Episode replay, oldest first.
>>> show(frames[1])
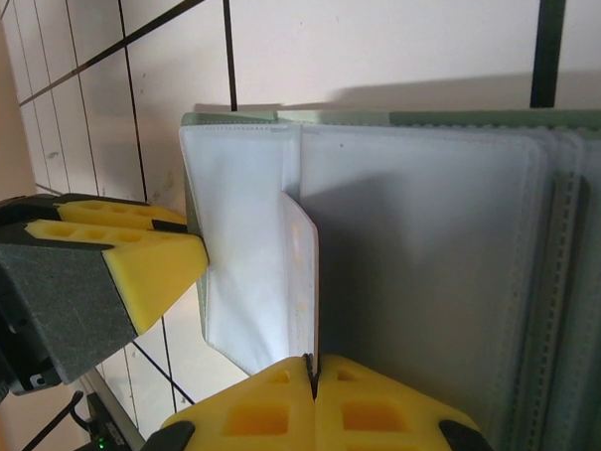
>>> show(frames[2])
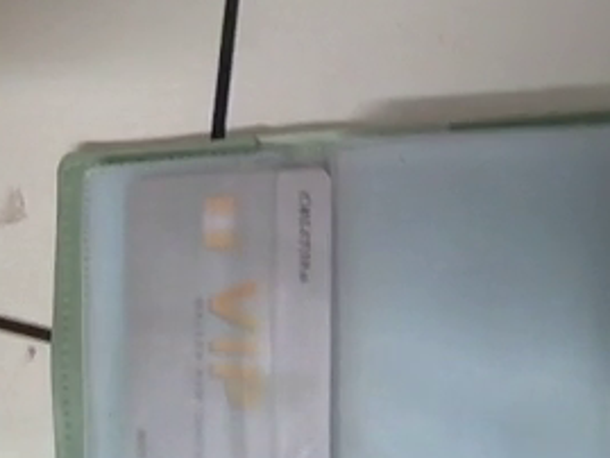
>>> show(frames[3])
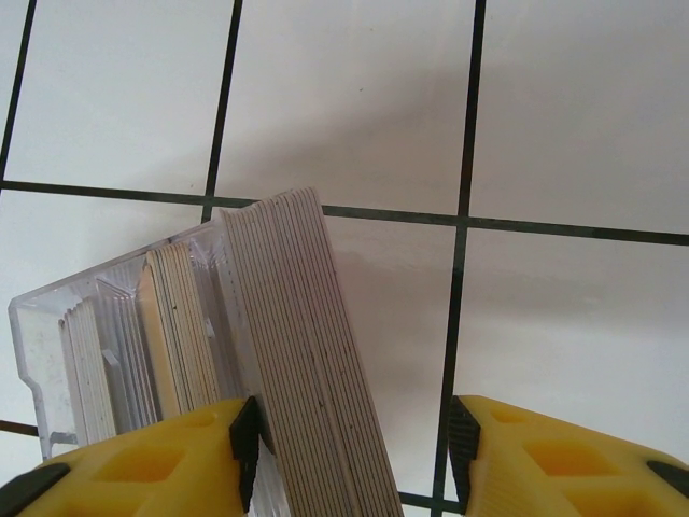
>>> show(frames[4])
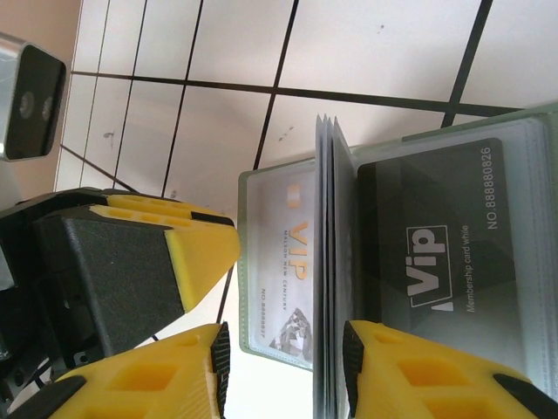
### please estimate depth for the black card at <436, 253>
0.123 m.

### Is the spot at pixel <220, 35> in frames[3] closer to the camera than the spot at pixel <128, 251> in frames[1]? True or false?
False.

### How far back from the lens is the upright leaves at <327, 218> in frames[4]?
0.093 m.

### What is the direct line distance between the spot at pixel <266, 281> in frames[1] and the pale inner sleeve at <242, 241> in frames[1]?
0.018 m.

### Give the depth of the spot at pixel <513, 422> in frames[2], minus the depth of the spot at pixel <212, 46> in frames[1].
0.025 m.

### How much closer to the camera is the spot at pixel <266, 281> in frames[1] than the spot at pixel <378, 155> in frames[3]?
0.028 m.

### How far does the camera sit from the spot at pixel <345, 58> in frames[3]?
0.170 m.

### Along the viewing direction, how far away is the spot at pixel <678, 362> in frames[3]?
0.142 m.

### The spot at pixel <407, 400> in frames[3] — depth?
0.152 m.

